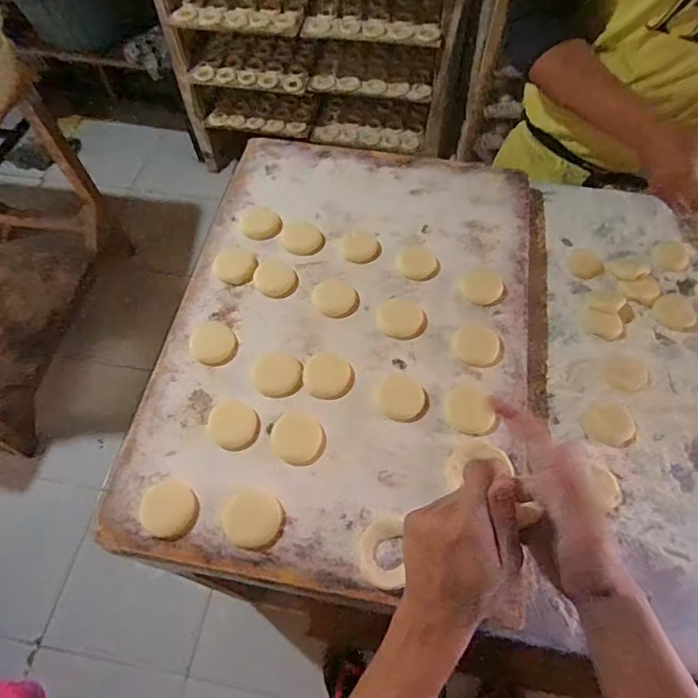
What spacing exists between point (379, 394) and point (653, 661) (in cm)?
32.8

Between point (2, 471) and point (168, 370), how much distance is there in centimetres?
128.2

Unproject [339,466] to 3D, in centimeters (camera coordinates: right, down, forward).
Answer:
(-1.0, 12.5, 52.2)

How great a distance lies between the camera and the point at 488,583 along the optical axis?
34.8 centimetres

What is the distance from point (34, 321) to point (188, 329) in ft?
4.599

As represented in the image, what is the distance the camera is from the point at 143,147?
2.506 metres

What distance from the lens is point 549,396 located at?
23.90 inches

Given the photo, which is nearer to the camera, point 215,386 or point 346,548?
point 346,548

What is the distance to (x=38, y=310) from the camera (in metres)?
1.719

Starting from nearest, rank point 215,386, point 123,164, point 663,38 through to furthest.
1. point 215,386
2. point 663,38
3. point 123,164

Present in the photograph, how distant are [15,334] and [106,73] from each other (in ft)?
3.834

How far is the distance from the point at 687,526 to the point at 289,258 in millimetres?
555

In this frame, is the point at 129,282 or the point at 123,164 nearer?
the point at 129,282

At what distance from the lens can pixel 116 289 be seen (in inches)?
71.71

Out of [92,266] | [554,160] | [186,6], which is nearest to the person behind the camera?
[554,160]

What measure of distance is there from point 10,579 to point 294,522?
1.323 metres

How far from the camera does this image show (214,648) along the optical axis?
1282 mm

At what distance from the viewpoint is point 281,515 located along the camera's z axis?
1.647ft

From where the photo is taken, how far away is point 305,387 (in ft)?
1.856

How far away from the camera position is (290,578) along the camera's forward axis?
476 millimetres

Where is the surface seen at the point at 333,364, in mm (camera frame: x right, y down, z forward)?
(-18, 18, 580)

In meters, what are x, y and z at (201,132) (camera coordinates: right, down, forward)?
(-0.604, -0.885, 2.010)

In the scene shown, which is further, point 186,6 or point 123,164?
point 123,164
